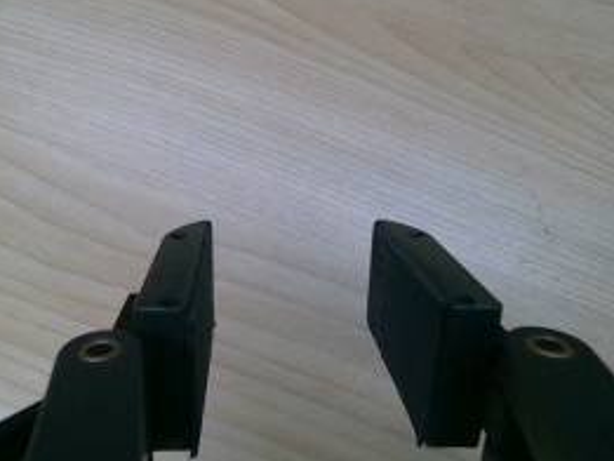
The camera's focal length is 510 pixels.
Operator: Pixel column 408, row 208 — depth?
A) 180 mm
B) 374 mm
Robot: A
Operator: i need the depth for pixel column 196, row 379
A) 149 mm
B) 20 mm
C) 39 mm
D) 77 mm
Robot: D
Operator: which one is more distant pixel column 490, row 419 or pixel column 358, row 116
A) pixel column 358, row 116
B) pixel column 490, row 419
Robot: A
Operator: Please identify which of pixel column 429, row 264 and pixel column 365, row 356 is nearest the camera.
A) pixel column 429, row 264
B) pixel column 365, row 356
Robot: A
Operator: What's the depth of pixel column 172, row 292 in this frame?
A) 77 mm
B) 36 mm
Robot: A
